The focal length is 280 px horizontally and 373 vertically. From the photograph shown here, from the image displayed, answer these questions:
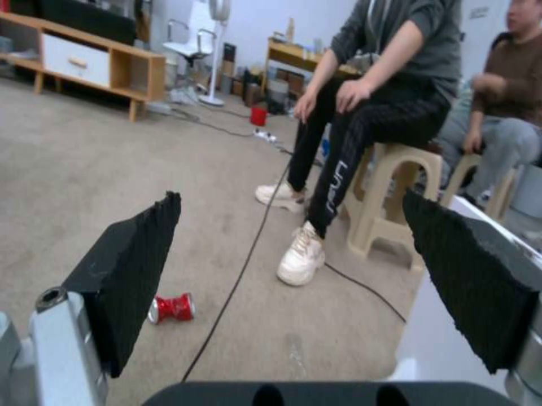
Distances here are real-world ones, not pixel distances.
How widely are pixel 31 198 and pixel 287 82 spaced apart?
369.6 centimetres

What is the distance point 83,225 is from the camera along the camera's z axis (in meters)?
0.965

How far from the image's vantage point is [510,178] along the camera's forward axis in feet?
5.724

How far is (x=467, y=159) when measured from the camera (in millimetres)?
1898

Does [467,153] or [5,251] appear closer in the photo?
[5,251]

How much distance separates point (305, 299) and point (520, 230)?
2.622 meters

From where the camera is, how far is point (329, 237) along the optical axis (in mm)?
1366

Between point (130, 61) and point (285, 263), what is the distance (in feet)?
6.239

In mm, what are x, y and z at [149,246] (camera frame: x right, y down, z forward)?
(-41, 11, 92)

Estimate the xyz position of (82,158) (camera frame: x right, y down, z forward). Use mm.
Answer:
(-962, -176, 1382)

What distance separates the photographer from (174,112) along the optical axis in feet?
8.497

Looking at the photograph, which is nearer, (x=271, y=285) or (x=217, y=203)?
(x=271, y=285)

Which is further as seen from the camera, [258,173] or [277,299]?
[258,173]

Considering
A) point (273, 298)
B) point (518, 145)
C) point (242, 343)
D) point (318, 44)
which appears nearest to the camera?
point (242, 343)

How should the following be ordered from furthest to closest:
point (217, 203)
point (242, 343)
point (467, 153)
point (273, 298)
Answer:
point (467, 153) → point (217, 203) → point (273, 298) → point (242, 343)

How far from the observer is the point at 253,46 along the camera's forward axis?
15.407ft

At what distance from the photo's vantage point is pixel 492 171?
5.695 feet

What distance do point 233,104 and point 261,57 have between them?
1.310 m

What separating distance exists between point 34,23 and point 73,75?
314mm

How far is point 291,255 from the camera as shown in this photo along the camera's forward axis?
1012mm

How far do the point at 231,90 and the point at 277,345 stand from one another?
434.2cm

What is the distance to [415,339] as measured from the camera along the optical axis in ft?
2.335

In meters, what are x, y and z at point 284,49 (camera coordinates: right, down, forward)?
(0.180, -1.689, 3.989)
